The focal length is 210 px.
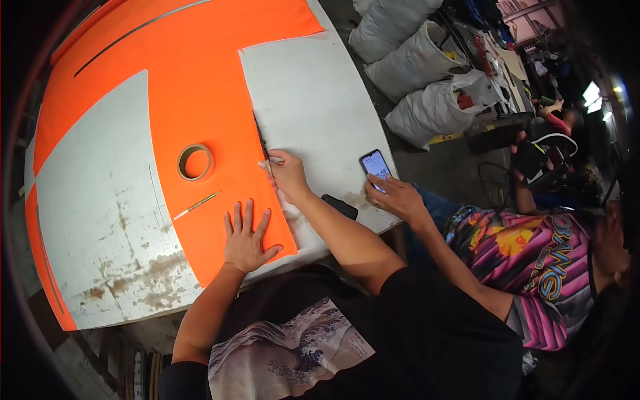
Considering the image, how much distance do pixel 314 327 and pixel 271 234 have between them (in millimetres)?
303

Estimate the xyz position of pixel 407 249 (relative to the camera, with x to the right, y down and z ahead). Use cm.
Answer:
(26.8, 14.4, 60.2)

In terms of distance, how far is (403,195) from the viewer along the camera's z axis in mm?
445

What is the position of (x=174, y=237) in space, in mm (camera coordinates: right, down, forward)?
(-370, 83, 408)

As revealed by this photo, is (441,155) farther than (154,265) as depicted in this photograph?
Yes

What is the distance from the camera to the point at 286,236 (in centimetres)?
47.0

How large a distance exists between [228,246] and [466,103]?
143.7cm

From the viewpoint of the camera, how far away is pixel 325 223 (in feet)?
1.28

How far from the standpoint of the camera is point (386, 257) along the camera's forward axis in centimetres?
33.7

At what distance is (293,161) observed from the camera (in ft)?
1.42

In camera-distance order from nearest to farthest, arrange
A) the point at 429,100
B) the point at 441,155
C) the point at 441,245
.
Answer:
1. the point at 441,245
2. the point at 429,100
3. the point at 441,155

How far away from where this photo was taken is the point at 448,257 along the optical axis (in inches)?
14.97

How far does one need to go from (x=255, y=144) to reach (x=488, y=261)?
64.8 cm

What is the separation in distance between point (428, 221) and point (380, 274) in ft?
0.62

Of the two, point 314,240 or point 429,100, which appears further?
point 429,100

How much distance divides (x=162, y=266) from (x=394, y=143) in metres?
1.60

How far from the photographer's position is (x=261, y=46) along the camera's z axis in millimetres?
449

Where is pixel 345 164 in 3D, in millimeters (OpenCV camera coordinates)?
(59, -105, 534)

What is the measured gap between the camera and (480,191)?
177.9 cm

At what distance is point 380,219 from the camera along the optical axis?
56.4 cm

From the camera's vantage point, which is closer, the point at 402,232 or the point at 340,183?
the point at 340,183

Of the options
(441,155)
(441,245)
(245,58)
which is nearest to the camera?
(441,245)

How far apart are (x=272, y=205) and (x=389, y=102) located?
1.39 m
